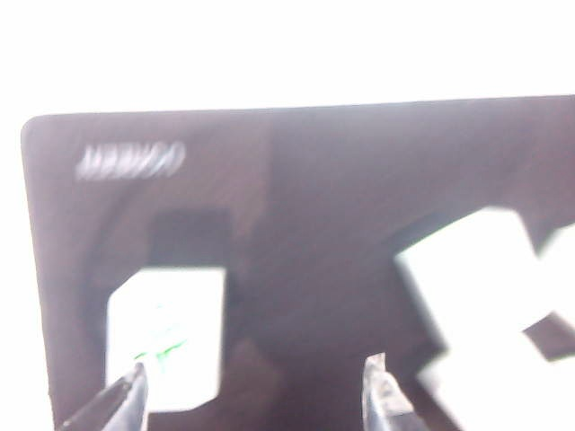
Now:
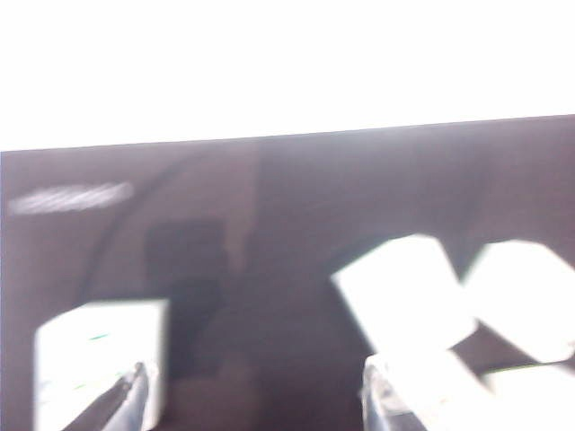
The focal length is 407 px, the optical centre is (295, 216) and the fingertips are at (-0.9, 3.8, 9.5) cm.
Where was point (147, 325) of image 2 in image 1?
[212, 294]
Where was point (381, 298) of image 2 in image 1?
[455, 278]
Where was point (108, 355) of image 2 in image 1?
[175, 323]
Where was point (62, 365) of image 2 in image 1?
[133, 331]
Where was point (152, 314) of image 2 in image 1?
[216, 282]
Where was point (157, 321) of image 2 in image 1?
[222, 291]
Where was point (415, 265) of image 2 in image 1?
[496, 242]
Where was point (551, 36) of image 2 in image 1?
out of view
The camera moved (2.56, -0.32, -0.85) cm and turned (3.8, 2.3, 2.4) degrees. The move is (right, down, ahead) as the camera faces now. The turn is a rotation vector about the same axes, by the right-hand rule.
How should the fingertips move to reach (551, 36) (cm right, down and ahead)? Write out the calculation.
Same point in image 1: out of view, so can't triangulate
Depth by eye ≈ 19.1 cm
Right of the camera = (x - centre x) × depth / focal length = (551 - 295) × 19.1 / 407 = 12.0 cm
Down from the camera = (y - centre y) × depth / focal length = (36 - 216) × 19.1 / 407 = -8.4 cm
Offset = (right, down, depth) - fingertips = (12.0, -8.4, 19.1) - (-0.9, 3.8, 9.5) = (12.9, -12.2, 9.6) cm
If I closed now, would that point be between the fingertips? no
